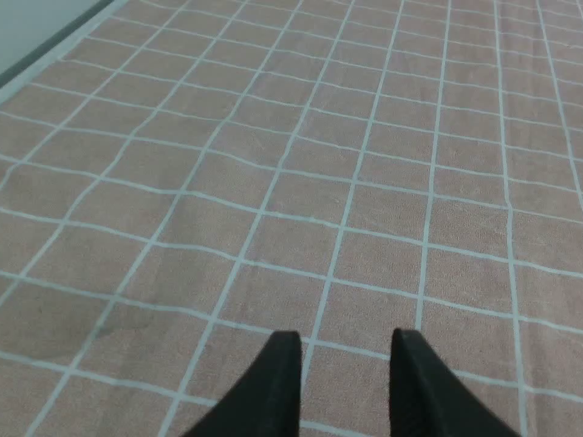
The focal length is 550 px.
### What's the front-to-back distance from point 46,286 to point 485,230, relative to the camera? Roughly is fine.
48 mm.

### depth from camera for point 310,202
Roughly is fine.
322 mm.

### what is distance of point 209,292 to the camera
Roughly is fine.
268 mm.

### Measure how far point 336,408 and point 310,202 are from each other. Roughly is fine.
130 mm.

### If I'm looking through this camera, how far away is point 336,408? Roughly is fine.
227 mm.

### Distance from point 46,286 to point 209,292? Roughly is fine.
75 mm.

